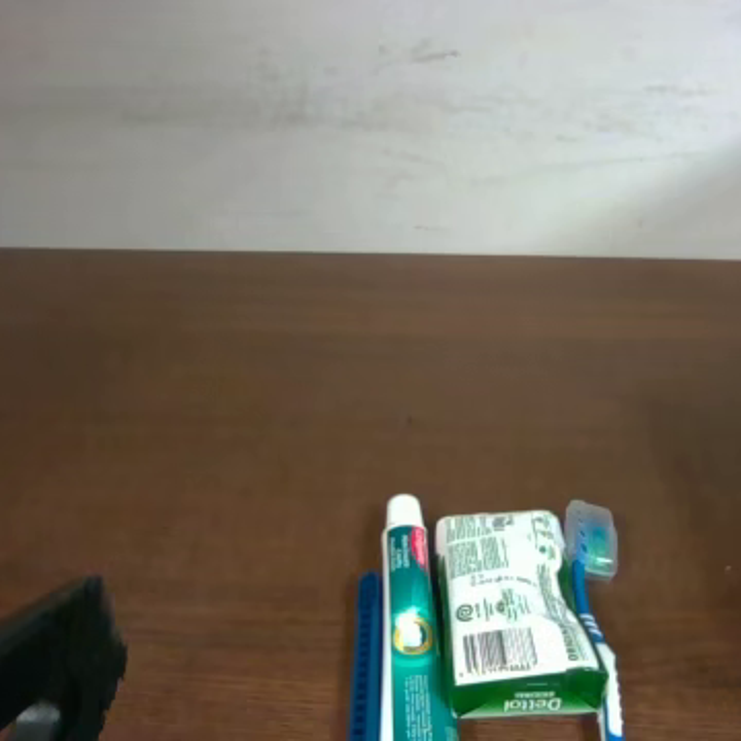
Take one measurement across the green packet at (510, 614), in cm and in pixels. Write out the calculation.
Actual size ≈ 5.0 cm
Opposite edges: (443, 620), (572, 610)
Size in pixels = √((572 − 443)² + (620 − 610)²) = 129 px
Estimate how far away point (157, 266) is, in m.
0.600
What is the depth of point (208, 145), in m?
0.578
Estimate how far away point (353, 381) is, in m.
0.446
